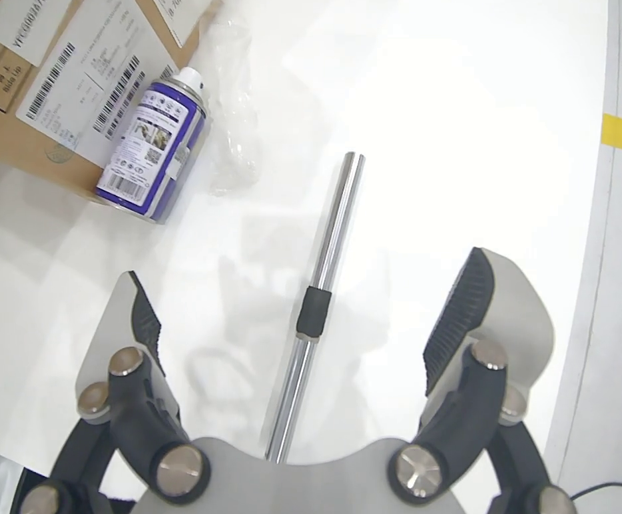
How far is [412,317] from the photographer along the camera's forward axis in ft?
0.776

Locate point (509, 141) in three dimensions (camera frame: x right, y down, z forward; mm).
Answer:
(157, -89, 242)

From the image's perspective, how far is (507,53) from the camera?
0.811 feet

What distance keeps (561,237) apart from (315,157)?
0.197 meters

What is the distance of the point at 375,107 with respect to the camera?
25.0cm

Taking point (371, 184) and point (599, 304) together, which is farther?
point (599, 304)

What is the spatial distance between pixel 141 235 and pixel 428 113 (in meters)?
0.250

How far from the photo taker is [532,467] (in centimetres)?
7.0

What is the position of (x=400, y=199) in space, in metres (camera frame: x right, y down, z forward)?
(0.068, -0.040, 0.244)

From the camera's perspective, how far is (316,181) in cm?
24.9

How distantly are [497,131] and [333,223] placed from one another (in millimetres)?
153

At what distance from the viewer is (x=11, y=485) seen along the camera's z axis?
0.517 m

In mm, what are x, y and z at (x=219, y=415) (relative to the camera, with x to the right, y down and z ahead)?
(-67, 117, 239)

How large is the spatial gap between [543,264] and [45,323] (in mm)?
388

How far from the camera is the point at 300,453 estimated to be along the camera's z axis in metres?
0.233

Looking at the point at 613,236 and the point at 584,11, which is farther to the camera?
the point at 613,236

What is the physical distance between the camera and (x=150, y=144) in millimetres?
219

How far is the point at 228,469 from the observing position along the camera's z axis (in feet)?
0.205

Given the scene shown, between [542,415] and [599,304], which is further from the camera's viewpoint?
[599,304]

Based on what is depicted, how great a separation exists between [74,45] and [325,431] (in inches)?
11.60

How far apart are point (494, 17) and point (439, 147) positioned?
0.437 ft
